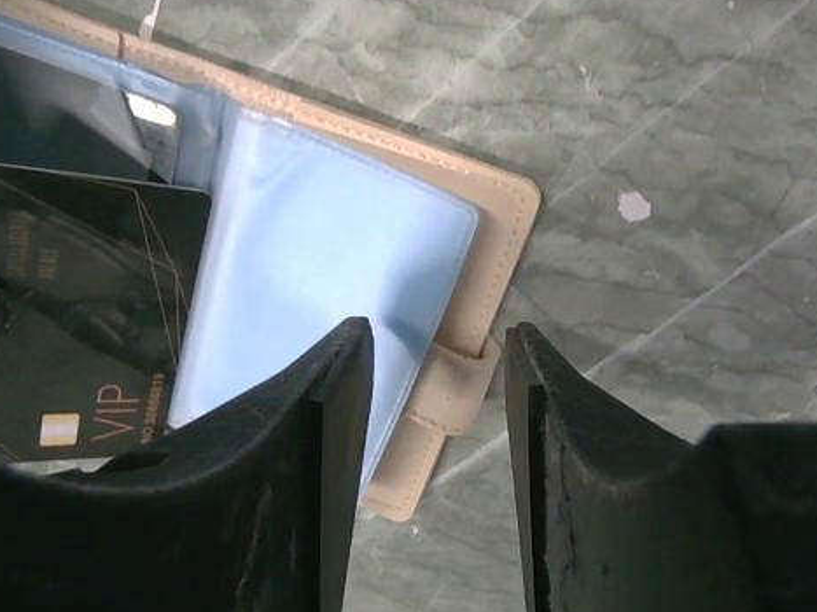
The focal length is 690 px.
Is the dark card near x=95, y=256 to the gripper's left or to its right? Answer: left
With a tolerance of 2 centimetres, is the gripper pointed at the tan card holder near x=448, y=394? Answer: no
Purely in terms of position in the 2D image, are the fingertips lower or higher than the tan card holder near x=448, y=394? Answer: higher
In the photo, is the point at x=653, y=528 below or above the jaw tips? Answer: below
